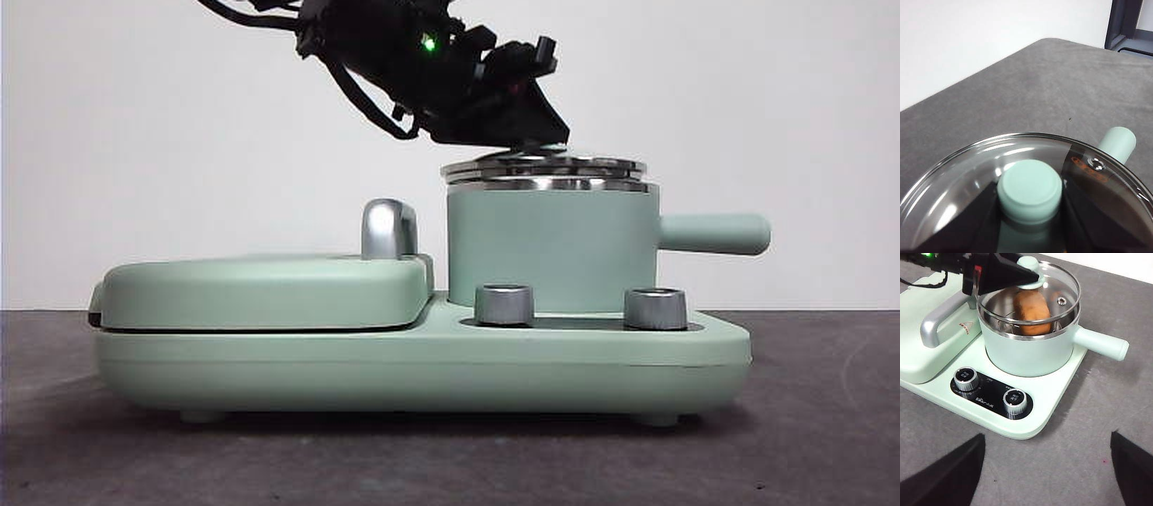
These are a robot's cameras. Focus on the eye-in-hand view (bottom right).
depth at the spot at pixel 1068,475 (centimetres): 36.1
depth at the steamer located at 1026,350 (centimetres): 35.7
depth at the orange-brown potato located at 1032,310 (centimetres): 36.2
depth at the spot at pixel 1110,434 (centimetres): 39.9
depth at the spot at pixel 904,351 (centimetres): 39.6
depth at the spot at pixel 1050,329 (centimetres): 34.7
